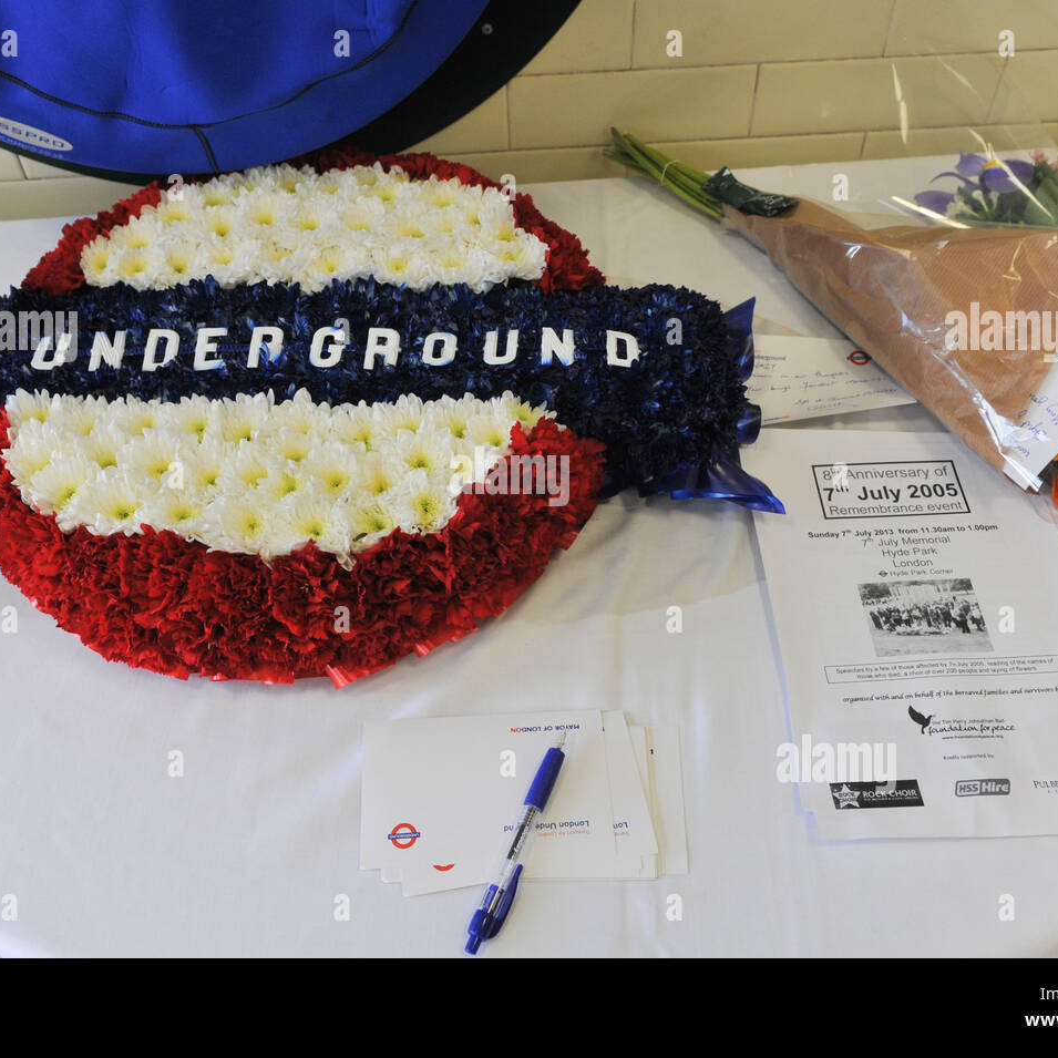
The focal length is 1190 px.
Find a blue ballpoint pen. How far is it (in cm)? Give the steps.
Pixel: (514, 852)
Endpoints: (474, 953), (563, 731)
Size in the image = sqrt((563 - 474)^2 + (953 - 731)^2) = 239 px
Actual size: about 12.5 cm
Depth = focal length * actual size / size in the image = 1190 * 12.5 / 239 = 62.2 cm
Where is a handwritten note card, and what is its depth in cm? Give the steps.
Pixel: (817, 379)
Endpoints: (753, 373), (913, 398)
Size in the image = sqrt((913 - 753)^2 + (398 - 373)^2) = 162 px
Actual size: about 11.5 cm
Depth = focal length * actual size / size in the image = 1190 * 11.5 / 162 = 84.5 cm
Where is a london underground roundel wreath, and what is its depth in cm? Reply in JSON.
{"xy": [297, 410], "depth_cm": 76.5}
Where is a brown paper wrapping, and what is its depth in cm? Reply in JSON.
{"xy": [945, 283], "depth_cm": 78.0}
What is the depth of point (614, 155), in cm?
102.0
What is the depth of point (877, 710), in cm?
67.7
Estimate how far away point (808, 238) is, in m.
0.88
